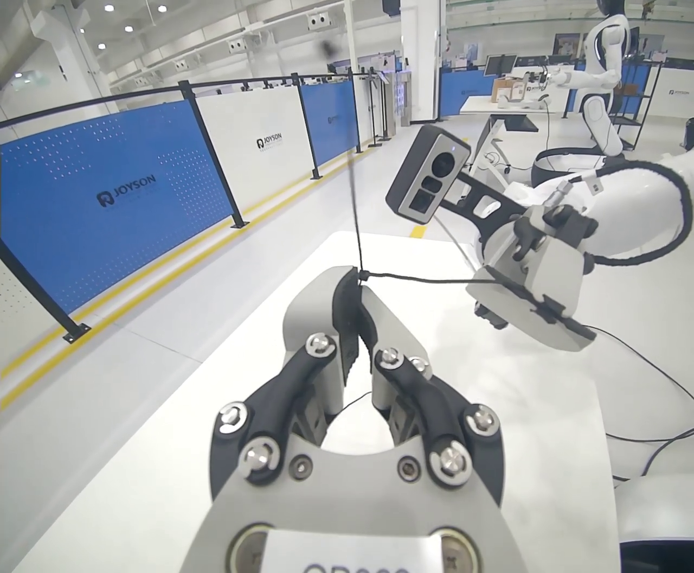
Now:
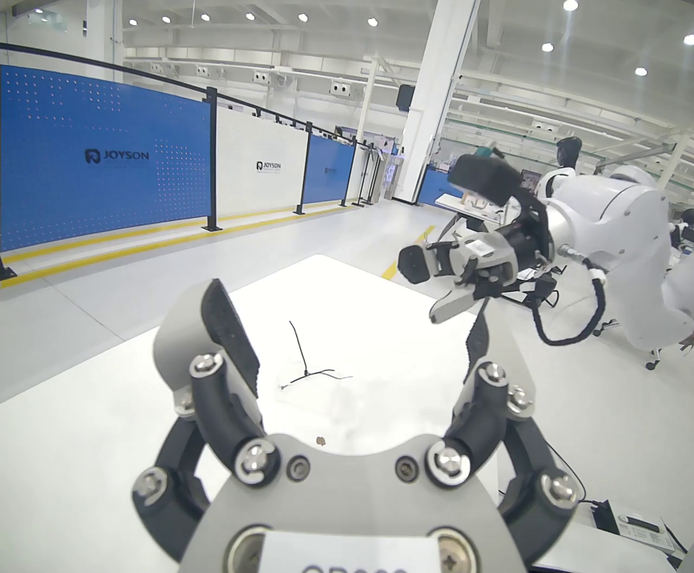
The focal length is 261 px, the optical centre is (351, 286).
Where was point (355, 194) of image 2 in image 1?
[369, 134]
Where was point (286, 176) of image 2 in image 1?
[290, 144]
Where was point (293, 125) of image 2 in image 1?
[283, 83]
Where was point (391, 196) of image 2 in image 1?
[409, 121]
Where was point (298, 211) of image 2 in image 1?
[315, 176]
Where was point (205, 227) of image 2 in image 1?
[233, 225]
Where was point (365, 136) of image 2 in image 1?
[361, 63]
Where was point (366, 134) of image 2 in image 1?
[362, 60]
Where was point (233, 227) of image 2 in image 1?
[259, 216]
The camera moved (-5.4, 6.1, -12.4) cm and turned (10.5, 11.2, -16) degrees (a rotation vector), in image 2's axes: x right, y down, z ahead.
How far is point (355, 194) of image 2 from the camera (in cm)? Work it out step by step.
In image 1: (369, 134)
Lens distortion: small
With the camera's turn undone = (369, 134) rotated by (-10.5, -11.2, 16) degrees = (350, 196)
Shift in x = 350 - 355 = -5 px, too small to triangulate
Depth ≈ 460.1 cm
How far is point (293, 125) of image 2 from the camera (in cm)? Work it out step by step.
In image 1: (283, 83)
Lens distortion: too large to triangulate
Depth ≈ 285.2 cm
